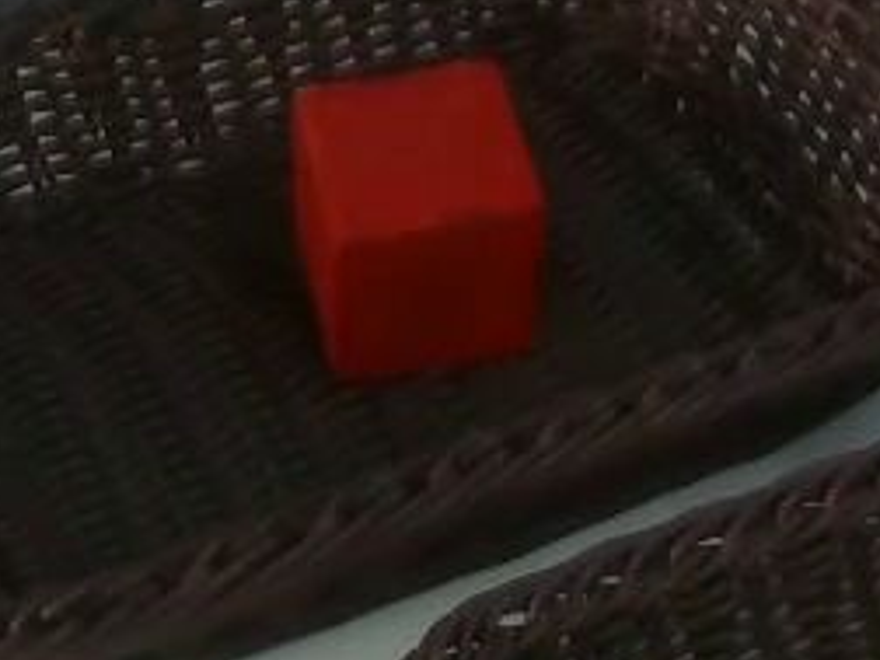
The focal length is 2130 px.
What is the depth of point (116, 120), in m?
0.54
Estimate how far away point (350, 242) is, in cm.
47.2
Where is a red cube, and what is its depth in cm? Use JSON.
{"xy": [410, 165], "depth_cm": 48.2}
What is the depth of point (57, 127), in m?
0.54
